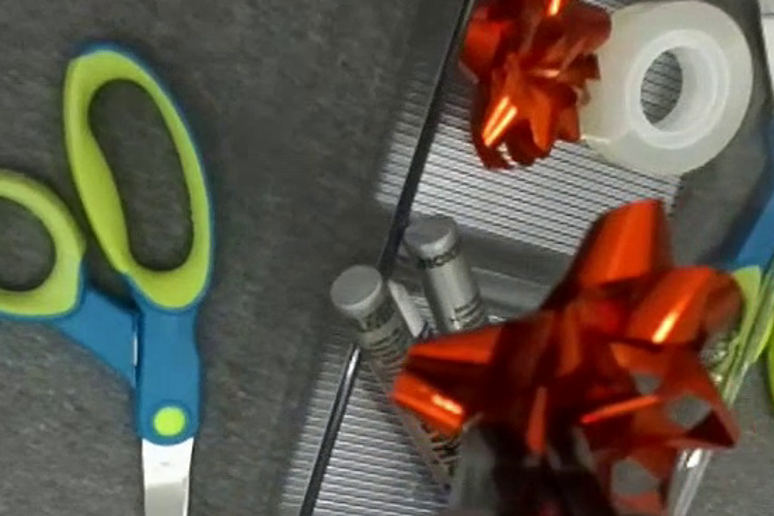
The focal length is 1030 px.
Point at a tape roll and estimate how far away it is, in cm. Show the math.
Position in the image: (682, 28)
Opposite edges: (645, 171), (695, 0)
Apparent size = √((695 − 645)² + (171 − 0)²) = 178 px
Real size ≈ 5.4 cm
Depth = focal length × real size / apparent size = 1030 × 5.4 / 178 = 31.2 cm
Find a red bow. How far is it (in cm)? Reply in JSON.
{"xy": [582, 372], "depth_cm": 15.8}
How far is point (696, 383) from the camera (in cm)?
15.5
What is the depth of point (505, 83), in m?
0.29
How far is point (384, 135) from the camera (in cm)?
33.0
